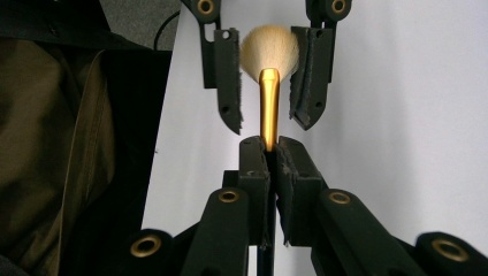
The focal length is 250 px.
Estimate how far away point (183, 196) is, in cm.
19.9
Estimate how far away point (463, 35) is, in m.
0.249
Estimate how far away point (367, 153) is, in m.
0.209
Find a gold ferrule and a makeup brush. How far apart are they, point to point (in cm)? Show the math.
Gold ferrule: at (269, 74), depth ≈ 8.9 cm
Makeup brush: at (269, 44), depth ≈ 9.0 cm
Offset in the image plane ≈ 1.1 cm
Depth offset = 9.0 − 8.9 = 0.1 cm
Total distance = √(offset in the image plane² + depth offset²) = √(1.1² + 0.1²) = 1.1 cm
